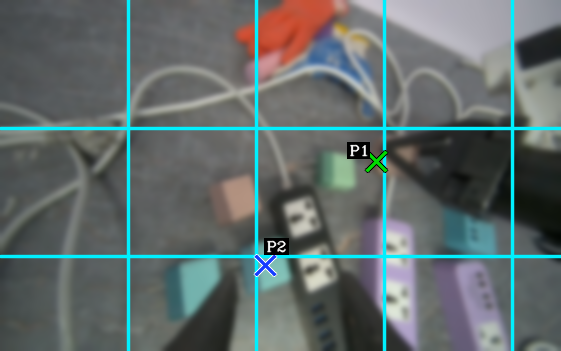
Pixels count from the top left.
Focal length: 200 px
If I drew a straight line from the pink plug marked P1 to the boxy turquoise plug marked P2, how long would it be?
171 mm
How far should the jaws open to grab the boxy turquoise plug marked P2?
45 mm
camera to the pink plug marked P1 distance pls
242 mm
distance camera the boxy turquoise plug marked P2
193 mm
